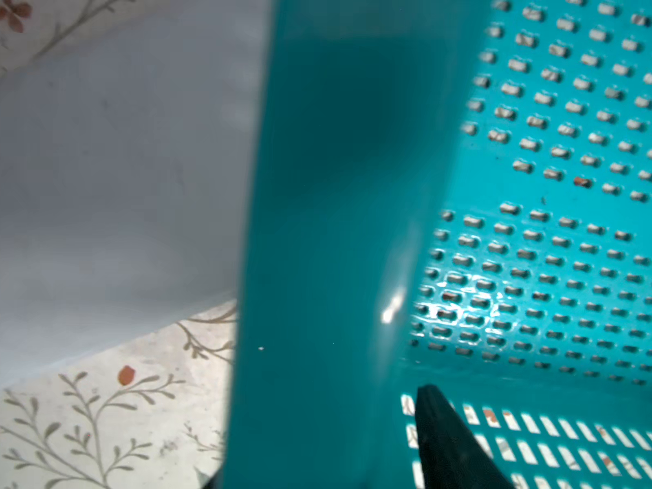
Which side would I find the turquoise basket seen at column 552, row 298 on relative to my fingers, left or right? right
Quick check: fingertips to the turquoise basket, along the approach axis, how far? No need to be exact. 5 centimetres
